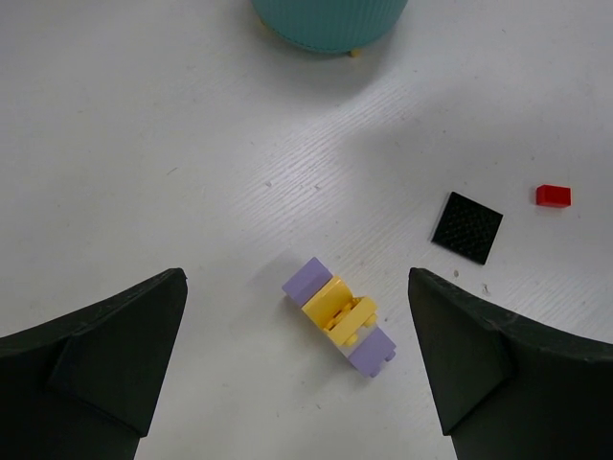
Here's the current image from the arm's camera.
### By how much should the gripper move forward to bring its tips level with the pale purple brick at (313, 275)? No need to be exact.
6 cm

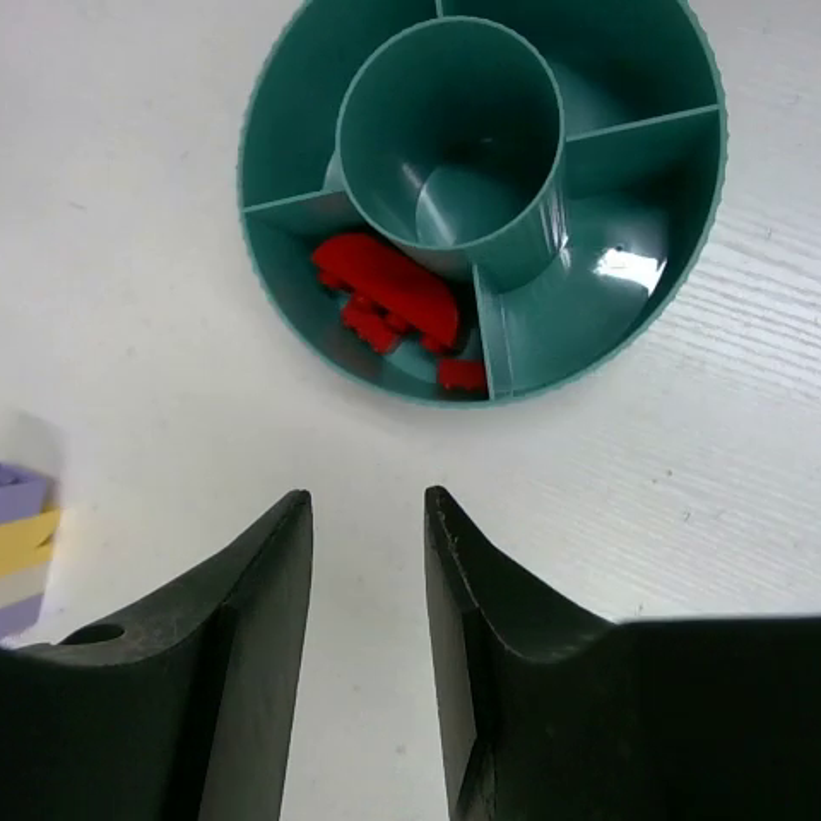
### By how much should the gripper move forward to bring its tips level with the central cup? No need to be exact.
16 cm

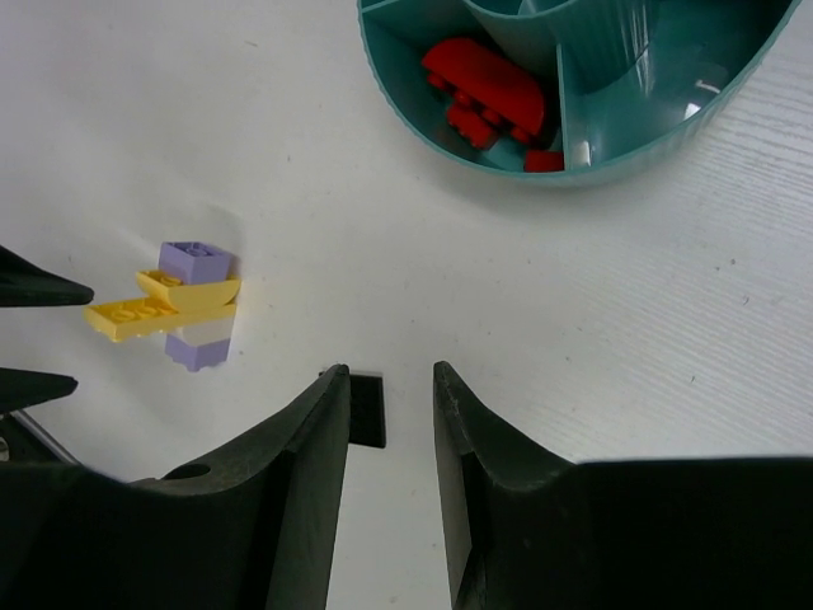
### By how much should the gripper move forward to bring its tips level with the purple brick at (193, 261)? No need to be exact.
15 cm

